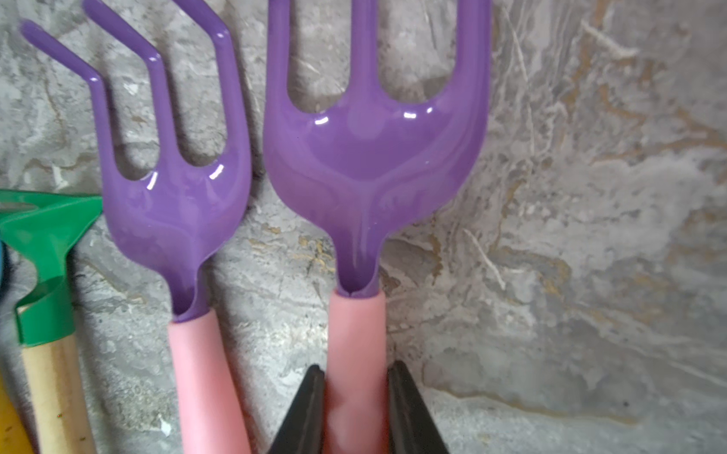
Tell me the distance between the surface at (x=288, y=182) and the surface at (x=56, y=234).
Answer:
0.127 metres
I need to know: is the surface at (x=288, y=182) over 0.24 metres from the camera? Return a boolean.
Answer:
False
Distance of the surface at (x=56, y=234) from the lens?
Answer:
0.135 metres
What's the z-distance of the surface at (x=248, y=323) from the camera?
Answer:
0.127 metres
